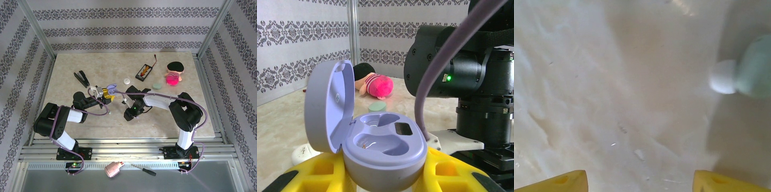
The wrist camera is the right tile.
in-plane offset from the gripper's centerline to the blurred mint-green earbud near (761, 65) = 0.037 meters to the right and 0.055 meters up.
